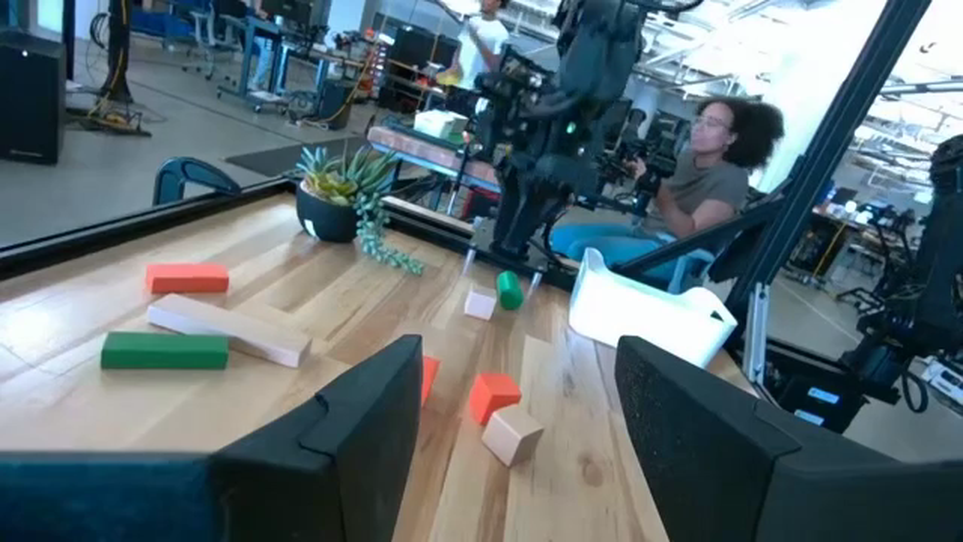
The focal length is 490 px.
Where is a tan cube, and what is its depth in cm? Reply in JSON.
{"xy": [513, 431], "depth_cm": 35.5}
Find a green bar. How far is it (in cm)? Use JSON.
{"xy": [136, 351], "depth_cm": 32.6}
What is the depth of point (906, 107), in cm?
340.8
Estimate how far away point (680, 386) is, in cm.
8.0
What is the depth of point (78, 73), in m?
3.633
